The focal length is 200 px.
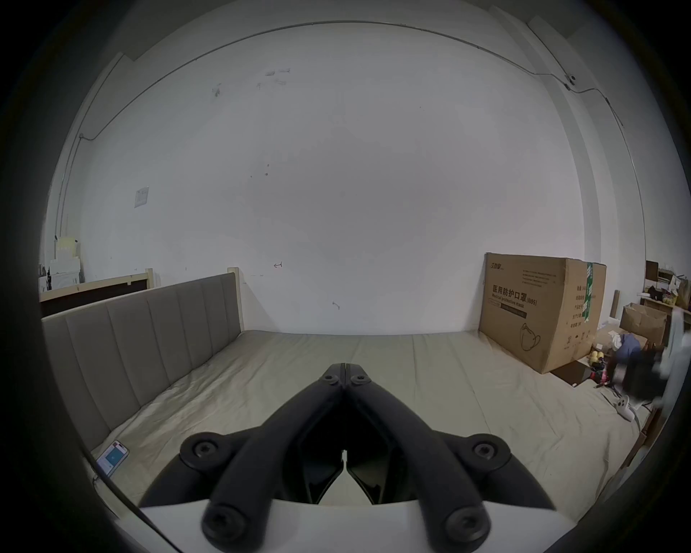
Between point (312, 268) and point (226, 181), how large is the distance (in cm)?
80.2

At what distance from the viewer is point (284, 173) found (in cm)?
105.4

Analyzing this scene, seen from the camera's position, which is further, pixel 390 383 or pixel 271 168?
pixel 271 168

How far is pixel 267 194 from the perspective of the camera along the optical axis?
1.071 metres

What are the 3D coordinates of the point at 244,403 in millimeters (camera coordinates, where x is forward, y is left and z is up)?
(518, 324, -401)

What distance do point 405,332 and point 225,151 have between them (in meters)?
1.650

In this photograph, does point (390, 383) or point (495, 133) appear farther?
point (495, 133)

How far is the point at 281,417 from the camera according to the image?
0.202 feet

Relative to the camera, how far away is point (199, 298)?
74.4cm

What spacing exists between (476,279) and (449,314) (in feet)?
0.924

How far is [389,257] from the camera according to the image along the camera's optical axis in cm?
110.3

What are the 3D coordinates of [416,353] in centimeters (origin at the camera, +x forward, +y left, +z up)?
(89.4, -33.8, -36.1)

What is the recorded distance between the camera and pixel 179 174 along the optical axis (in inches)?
41.29

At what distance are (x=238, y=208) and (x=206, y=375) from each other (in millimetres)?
931

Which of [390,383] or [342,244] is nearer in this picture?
[390,383]

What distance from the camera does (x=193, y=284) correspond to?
721mm

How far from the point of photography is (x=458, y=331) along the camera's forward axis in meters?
1.137

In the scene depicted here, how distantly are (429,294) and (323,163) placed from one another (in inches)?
38.23

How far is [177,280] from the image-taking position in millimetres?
1148

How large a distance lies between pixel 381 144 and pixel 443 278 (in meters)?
0.869

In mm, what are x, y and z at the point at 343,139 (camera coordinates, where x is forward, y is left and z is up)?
(1020, 15, 804)
